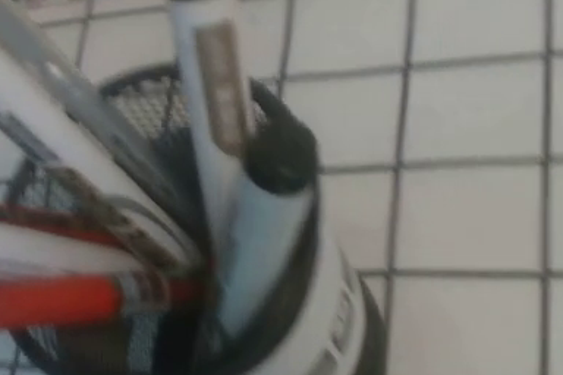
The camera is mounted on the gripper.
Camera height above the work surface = 278mm
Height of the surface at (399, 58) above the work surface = 0mm
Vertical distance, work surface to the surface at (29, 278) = 106mm
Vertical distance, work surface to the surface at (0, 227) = 119mm
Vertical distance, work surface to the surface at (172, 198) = 74mm
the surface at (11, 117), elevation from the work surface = 122mm
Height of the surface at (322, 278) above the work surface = 72mm
